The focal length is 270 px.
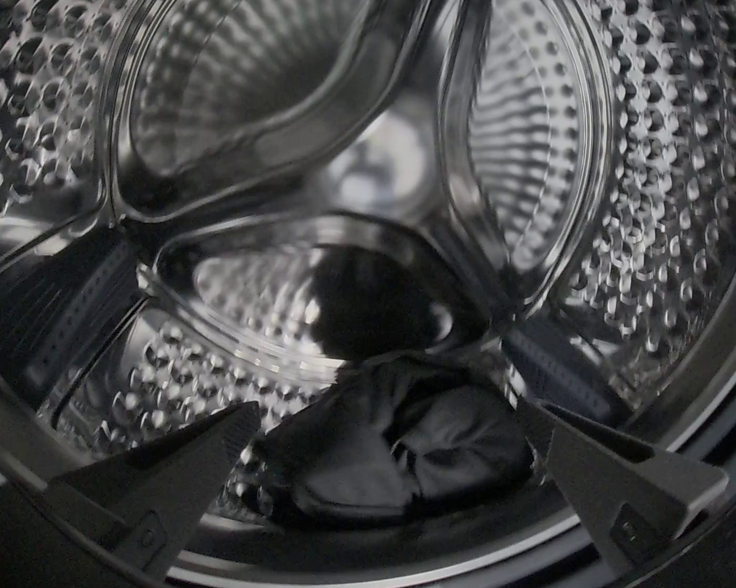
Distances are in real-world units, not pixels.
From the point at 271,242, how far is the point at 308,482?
188mm

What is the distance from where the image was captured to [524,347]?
268mm

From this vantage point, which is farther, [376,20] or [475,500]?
[475,500]

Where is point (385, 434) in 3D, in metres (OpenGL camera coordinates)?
(0.014, -0.115, -0.211)

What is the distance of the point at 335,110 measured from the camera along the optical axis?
16.5 cm

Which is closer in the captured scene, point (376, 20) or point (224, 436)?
point (224, 436)

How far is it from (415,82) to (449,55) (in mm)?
37

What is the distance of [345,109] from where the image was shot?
0.165 m

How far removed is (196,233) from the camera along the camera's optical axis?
216 mm

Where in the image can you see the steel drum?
(676, 127)

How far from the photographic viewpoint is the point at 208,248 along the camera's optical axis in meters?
0.224

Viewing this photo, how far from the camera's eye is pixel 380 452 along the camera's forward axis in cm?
19.5

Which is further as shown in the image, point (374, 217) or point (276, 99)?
point (374, 217)

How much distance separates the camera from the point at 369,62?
0.487ft

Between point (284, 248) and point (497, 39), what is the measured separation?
26.1 centimetres

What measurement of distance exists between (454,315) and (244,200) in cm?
24.0

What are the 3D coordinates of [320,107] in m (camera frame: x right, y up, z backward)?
(-0.035, 0.129, -0.163)

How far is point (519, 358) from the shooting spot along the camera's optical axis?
27.0cm
